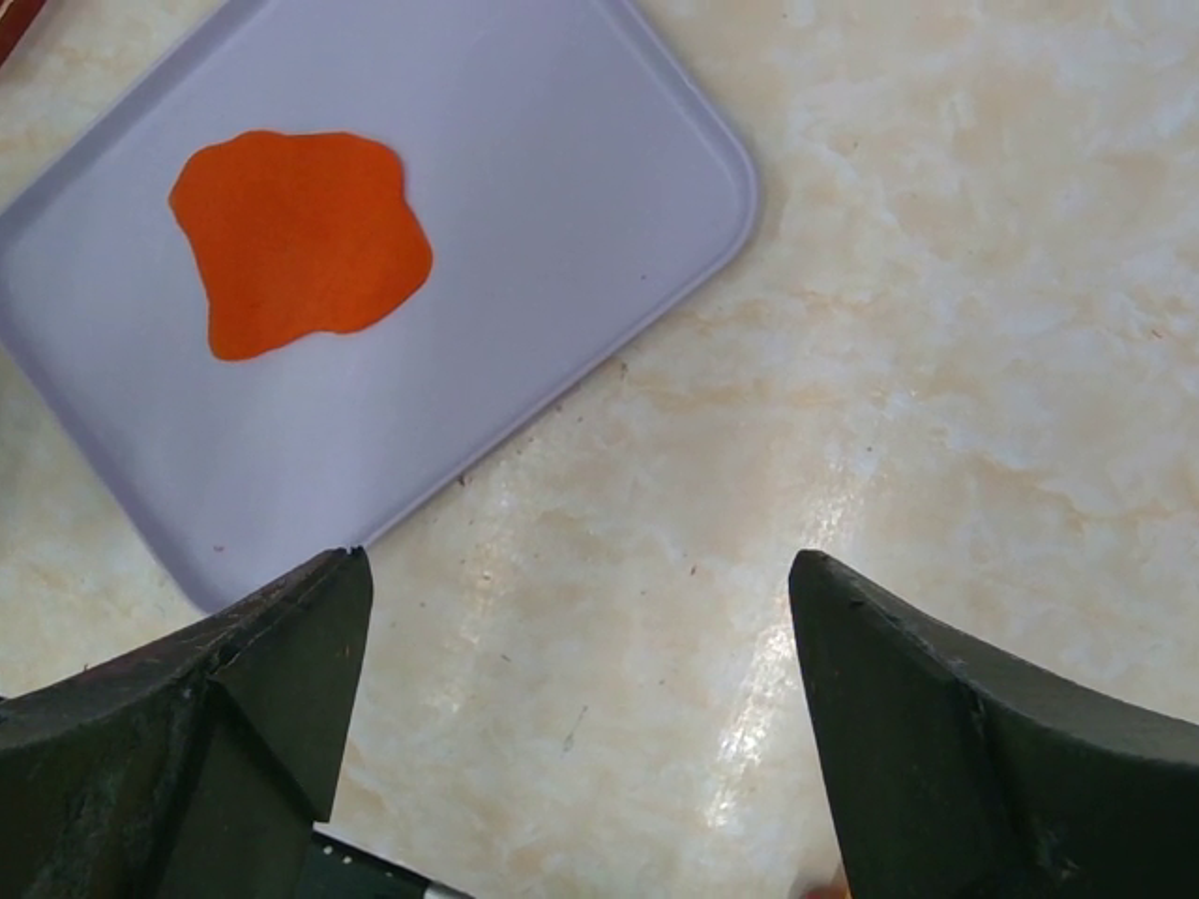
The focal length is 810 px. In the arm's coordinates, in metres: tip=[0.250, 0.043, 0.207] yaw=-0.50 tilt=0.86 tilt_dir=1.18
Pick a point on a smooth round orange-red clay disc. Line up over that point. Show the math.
Smooth round orange-red clay disc: pixel (289, 205)
Going straight down, the gripper lands at: (639, 496)
Error right in the picture ≈ -0.154 m
Error up in the picture ≈ 0.125 m
Picture right, in the arm's axes = (cos(yaw), sin(yaw)) = (cos(-0.50), sin(-0.50)) = (0.878, -0.479)
Picture up, in the arm's axes = (-sin(yaw), cos(yaw)) = (0.479, 0.878)
Move = error right × picture right + error up × picture up = -0.154 × (0.878, -0.479) + 0.125 × (0.479, 0.878) = (-0.075, 0.184) m
Goal = tip + move = (0.250, 0.043) + (-0.075, 0.184) = (0.175, 0.227) m
Distance to move = √((-0.075)² + 0.184²) = 0.199 m
Lined up before moving (within 0.02 m)? 0.199 ≥ 0.02, so no
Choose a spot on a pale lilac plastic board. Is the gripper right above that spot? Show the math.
Pale lilac plastic board: pixel (266, 457)
Going straight down, the gripper lands at: (639, 496)
Error right in the picture ≈ -0.167 m
Error up in the picture ≈ 0.014 m
Picture right, in the arm's axes = (cos(yaw), sin(yaw)) = (cos(-0.50), sin(-0.50)) = (0.878, -0.479)
Picture up, in the arm's axes = (-sin(yaw), cos(yaw)) = (0.479, 0.878)
Move = error right × picture right + error up × picture up = -0.167 × (0.878, -0.479) + 0.014 × (0.479, 0.878) = (-0.140, 0.092) m
Goal = tip + move = (0.250, 0.043) + (-0.140, 0.092) = (0.110, 0.135) m
Distance to move = √((-0.140)² + 0.092²) = 0.168 m
Lined up (within 0.02 m)? 0.168 ≥ 0.02, so no
